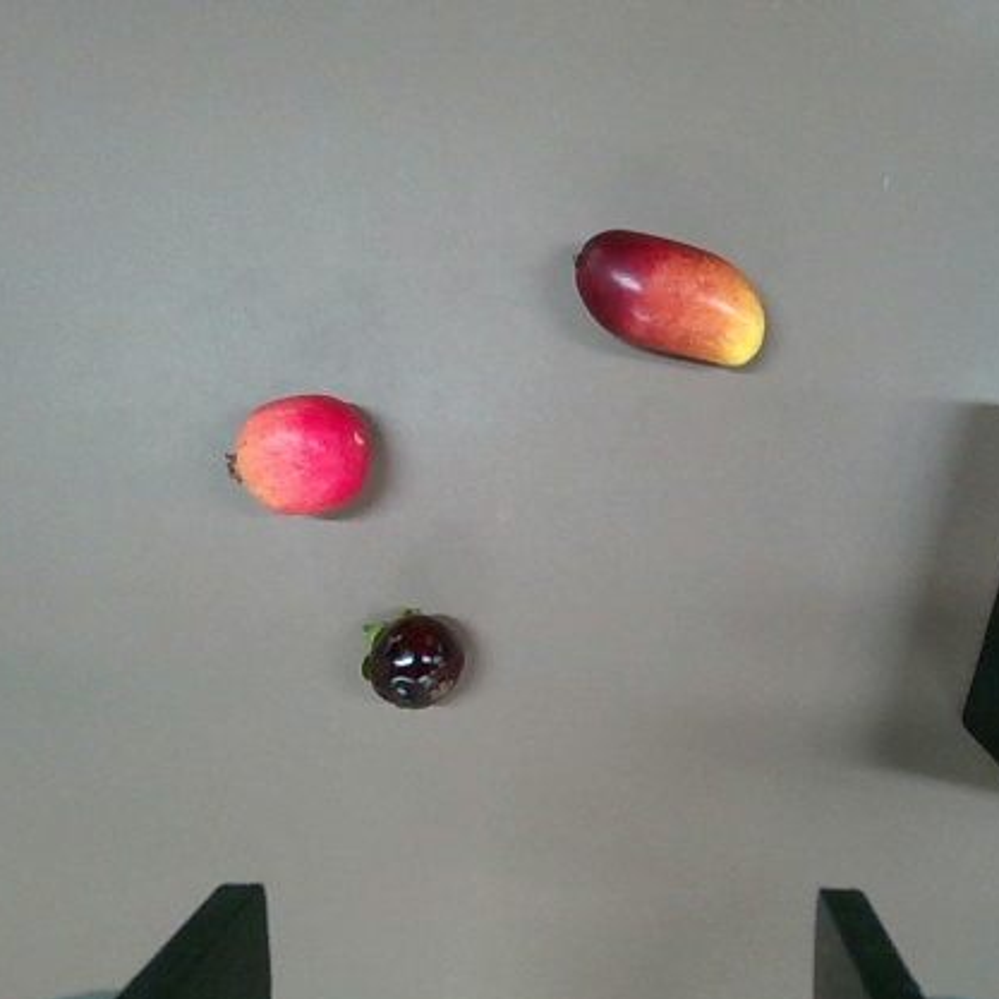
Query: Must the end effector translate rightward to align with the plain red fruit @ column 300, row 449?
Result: no
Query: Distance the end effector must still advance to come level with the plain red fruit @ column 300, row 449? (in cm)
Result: 38.8 centimeters
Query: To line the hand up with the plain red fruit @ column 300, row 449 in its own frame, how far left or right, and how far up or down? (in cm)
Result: left 16.5 centimeters, up 10.8 centimeters
